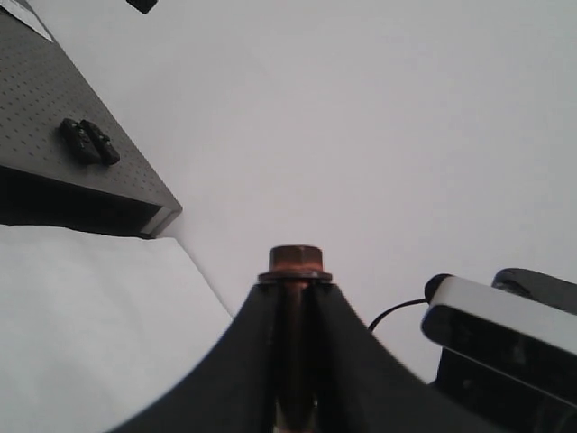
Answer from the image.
Tell me how far into the scene point (152, 103) sits, measured from the camera. (Unit: centimetres)
=> about 93.9 centimetres
Pick the farther one: point (196, 368) or point (210, 236).
=> point (210, 236)
Point (78, 96): how much farther than point (345, 258), in centimetres?
=> about 14.6 centimetres
Looking at this photo, what's the depth of point (499, 179), in centimetres?
=> about 67.7 centimetres
How far into the scene is point (297, 336), counting from the camera, in centimetres?
=> about 10.7 centimetres
Distance, point (345, 258) to point (499, 179), in centimetres?
=> about 26.8 centimetres
Length of the straight line joining point (78, 96) and point (152, 103), in centimetres?
=> about 14.0 centimetres
How far is point (210, 236) to point (196, 368), in centimetres?
=> about 78.6 centimetres
